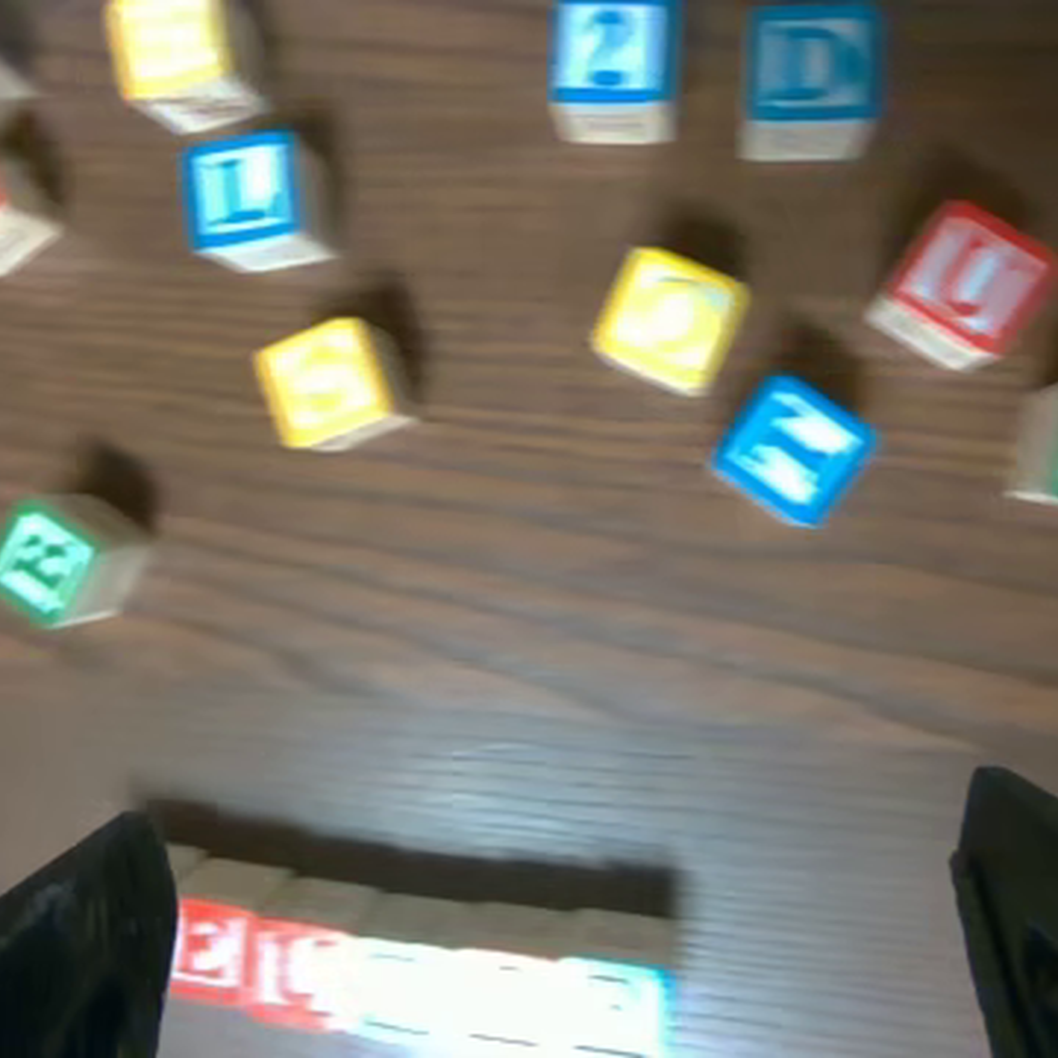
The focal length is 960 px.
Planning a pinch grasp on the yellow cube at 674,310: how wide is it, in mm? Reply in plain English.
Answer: Edge to edge, the yellow cube at 674,310 spans 33 millimetres.
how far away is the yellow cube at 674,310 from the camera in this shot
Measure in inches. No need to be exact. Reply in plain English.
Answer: The z-distance from the camera to the yellow cube at 674,310 is 10 inches.
